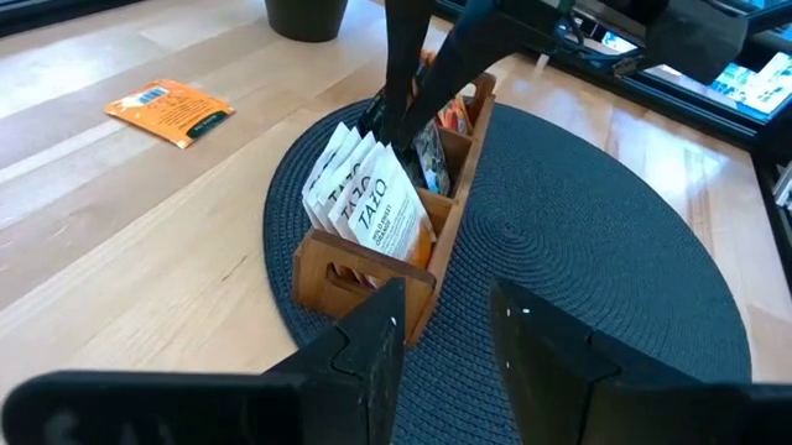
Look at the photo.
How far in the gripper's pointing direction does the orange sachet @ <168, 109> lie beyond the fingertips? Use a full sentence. The along-axis distance from the fingertips to the orange sachet @ <168, 109> works out to 24.3 centimetres.
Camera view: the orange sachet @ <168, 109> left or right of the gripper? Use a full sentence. From the hand's current position, the orange sachet @ <168, 109> is to the left.
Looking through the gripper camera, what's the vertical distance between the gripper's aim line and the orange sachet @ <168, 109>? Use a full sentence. In the gripper's frame, the orange sachet @ <168, 109> sits relative to its pointing line, up or down, at 3.5 centimetres up.
